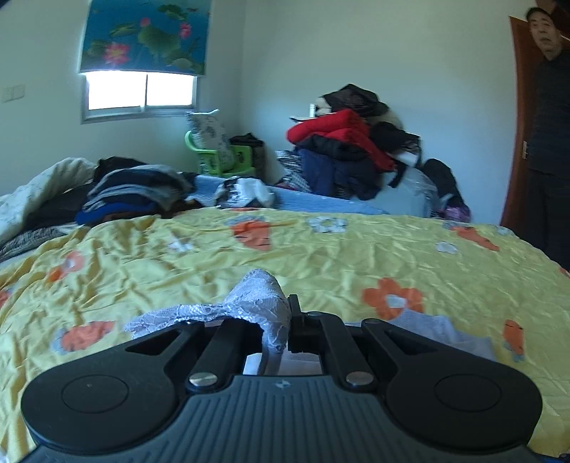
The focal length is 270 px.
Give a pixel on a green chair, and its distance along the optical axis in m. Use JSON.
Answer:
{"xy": [243, 156], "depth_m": 2.300}

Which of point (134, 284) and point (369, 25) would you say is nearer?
point (134, 284)

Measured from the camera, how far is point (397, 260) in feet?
1.55

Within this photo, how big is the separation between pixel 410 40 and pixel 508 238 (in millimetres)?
1873

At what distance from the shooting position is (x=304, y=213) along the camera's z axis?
2.272 ft

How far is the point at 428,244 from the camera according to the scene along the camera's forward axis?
54.4 centimetres

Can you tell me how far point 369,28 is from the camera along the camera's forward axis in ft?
5.45

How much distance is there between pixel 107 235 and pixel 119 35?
1.98 meters

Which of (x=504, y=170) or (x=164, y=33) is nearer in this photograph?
(x=504, y=170)

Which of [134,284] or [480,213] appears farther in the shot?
[480,213]

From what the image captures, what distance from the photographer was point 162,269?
0.40 metres

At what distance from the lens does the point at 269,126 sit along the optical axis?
248.8 cm

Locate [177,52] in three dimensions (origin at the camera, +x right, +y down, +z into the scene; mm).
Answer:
(-924, -1617, 1798)

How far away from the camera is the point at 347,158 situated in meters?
1.45

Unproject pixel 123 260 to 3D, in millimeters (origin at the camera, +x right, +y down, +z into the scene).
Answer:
(-280, 42, 410)

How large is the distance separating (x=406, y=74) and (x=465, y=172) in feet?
2.92

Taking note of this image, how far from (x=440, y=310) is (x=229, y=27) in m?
3.04

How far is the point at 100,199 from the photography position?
57.8 cm
